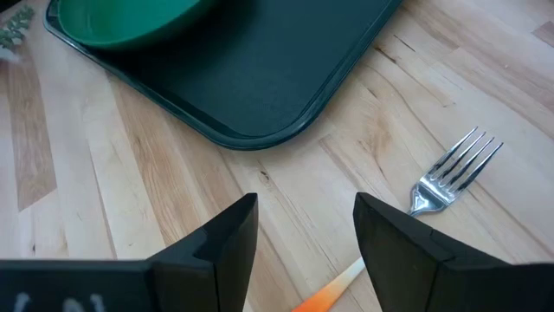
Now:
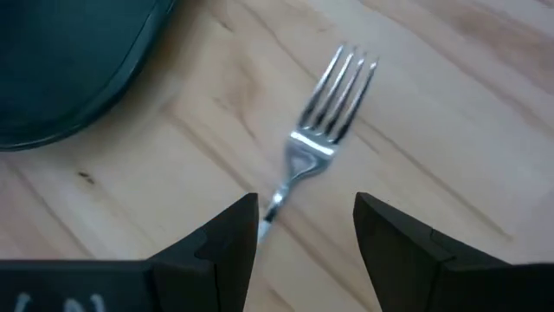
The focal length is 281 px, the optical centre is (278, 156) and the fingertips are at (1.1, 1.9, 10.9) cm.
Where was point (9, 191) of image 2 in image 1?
[219, 173]
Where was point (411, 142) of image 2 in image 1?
[519, 207]
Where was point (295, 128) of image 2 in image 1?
[423, 176]
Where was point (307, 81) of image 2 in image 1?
[430, 141]
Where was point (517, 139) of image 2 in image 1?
out of view
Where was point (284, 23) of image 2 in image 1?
[415, 97]
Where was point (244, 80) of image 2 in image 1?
[380, 131]
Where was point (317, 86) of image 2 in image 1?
[447, 151]
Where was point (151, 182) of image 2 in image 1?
[307, 187]
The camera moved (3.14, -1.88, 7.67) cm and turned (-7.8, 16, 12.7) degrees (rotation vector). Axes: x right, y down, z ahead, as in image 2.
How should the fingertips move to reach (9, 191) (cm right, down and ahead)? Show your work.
In image 1: (219, 173)
Lens distortion: small
Without the rotation = (219, 173) rotated by (7.8, -16, -12.7) degrees = (132, 158)
Parallax in x = 132 - 9 = 123 px
Pixels from centre = 132 - 278 = -146 px
Depth = (focal length × move right - pixels from centre × move ahead) / parallax = (281 × 3.14 - (-146) × 7.67) / 123 = (882.34 - (-1119.82)) / 123 = 2002.16 / 123 = 16.3 cm
Right of the camera ≈ -15.8 cm
Down from the camera ≈ 2.1 cm
From the fingertips = (right, down, depth) - fingertips = (-15.8, 2.1, 16.3) - (1.1, 1.9, 10.9) = (-16.9, 0.2, 5.4) cm
Between the fingers? no
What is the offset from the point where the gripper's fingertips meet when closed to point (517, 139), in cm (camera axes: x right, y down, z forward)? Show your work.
In image 1: out of view, so can't triangulate
Depth by eye ≈ 15.2 cm
Right of the camera ≈ 13.1 cm
Down from the camera ≈ -1.0 cm
From the fingertips = (right, down, depth) - fingertips = (13.1, -1.0, 15.2) - (1.1, 1.9, 10.9) = (12.0, -2.9, 4.3) cm
Between the fingers? no
